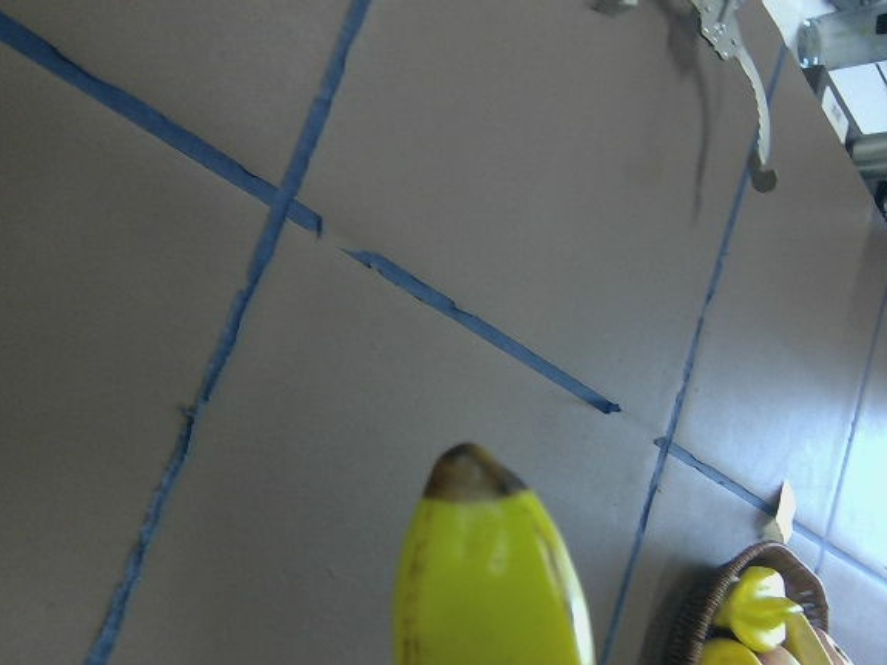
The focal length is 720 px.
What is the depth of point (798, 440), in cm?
77.7
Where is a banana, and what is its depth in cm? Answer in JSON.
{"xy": [492, 639], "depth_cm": 11.9}
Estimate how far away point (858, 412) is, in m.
0.892
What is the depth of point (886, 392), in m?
0.954
